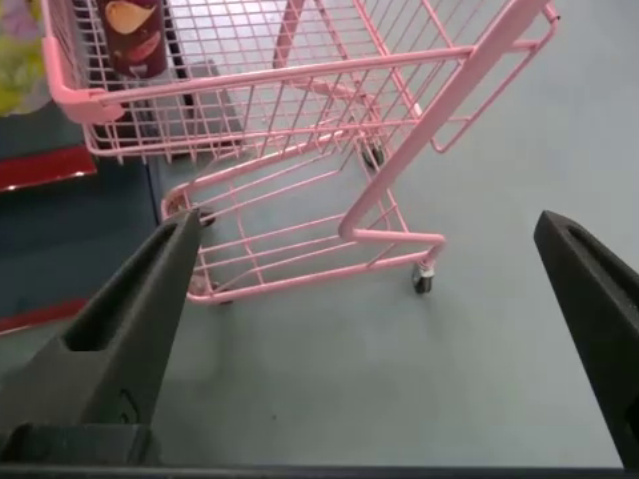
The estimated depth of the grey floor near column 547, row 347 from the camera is 107.1 centimetres.
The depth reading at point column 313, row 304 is 105.8 centimetres.
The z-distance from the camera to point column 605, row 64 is 150.7 centimetres.
